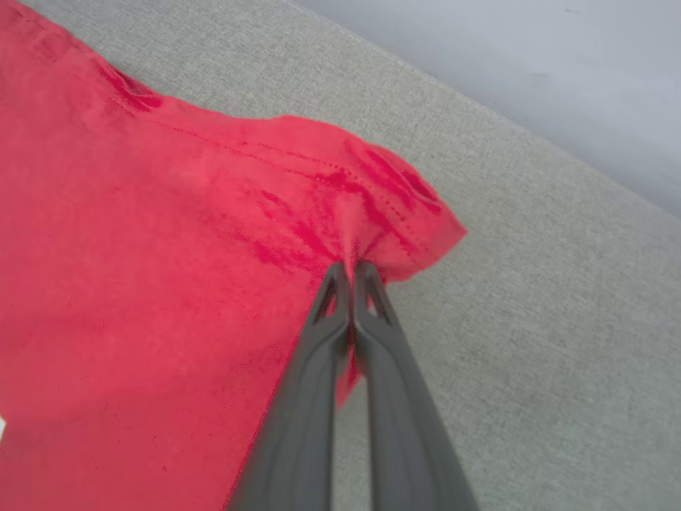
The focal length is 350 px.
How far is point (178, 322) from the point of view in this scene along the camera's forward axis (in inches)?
6.72

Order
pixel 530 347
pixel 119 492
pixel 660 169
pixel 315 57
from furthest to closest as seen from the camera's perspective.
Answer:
pixel 660 169, pixel 315 57, pixel 530 347, pixel 119 492

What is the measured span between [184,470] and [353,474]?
2.98 inches

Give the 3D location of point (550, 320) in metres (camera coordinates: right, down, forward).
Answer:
(0.110, 0.034, 0.180)

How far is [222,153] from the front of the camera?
0.185 meters

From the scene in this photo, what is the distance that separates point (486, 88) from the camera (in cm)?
33.7

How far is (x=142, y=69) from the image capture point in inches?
7.44

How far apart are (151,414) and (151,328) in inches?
1.55

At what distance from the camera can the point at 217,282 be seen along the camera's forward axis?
178 millimetres

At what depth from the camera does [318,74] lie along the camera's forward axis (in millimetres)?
197

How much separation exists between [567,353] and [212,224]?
0.647 feet

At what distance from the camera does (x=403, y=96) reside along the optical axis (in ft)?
0.656

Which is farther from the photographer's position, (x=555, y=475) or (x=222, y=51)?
(x=222, y=51)

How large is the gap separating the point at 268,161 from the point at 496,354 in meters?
0.153

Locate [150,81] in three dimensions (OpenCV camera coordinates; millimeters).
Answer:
(-105, -96, 189)

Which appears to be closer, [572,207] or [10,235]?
[10,235]

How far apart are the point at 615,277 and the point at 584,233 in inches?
1.16

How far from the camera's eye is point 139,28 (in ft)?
0.633

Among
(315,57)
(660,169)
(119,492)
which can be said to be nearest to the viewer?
(119,492)

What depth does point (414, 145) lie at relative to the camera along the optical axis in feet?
0.632

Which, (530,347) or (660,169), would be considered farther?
(660,169)

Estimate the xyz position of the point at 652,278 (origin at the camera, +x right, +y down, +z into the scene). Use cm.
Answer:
(18.0, 1.3, 19.2)
